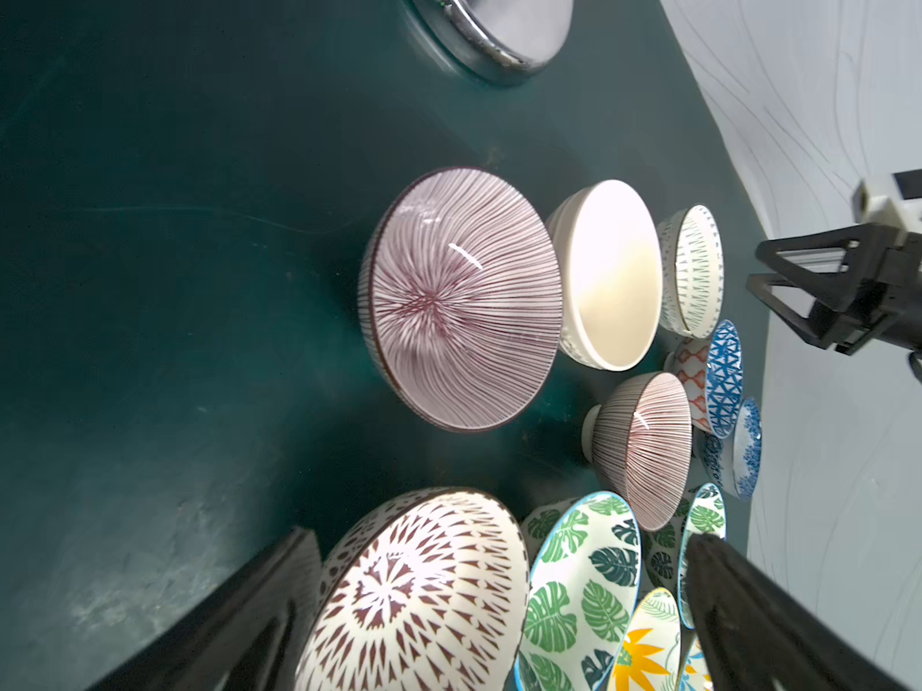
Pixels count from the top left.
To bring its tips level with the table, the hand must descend 118 mm.
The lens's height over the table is 186 mm.
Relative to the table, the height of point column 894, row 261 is 177 mm.
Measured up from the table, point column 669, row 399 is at 51 mm.
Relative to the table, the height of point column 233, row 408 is 0 mm.
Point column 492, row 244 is 30 mm above the table.
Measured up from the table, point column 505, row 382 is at 39 mm.
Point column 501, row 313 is 23 mm above the table.
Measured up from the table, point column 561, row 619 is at 21 mm.
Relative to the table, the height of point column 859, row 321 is 160 mm.
